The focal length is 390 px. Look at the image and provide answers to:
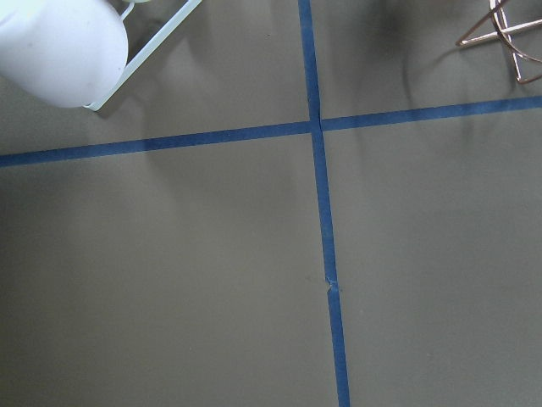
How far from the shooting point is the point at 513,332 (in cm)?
33.4

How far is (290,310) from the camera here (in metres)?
0.338

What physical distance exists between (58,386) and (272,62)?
0.337 metres

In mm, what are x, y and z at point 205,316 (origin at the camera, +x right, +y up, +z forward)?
(-57, -96, 340)

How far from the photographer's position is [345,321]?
0.337 meters

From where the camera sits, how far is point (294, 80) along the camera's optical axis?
327 mm

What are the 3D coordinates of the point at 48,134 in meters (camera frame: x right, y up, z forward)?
(-0.190, 0.061, 0.335)

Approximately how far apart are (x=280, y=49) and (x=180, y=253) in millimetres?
190

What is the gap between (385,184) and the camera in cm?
33.0

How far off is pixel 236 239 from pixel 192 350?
10.4 centimetres

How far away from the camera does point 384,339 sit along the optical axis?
33.7cm

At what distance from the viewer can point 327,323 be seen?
338mm

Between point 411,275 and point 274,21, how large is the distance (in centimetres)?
24.0

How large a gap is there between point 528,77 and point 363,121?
0.139 metres

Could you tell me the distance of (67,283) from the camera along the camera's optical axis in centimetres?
34.1

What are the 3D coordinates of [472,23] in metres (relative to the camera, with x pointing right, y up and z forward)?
(0.165, 0.150, 0.322)

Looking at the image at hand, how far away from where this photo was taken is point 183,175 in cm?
33.4

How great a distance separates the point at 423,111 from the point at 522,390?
0.254 m
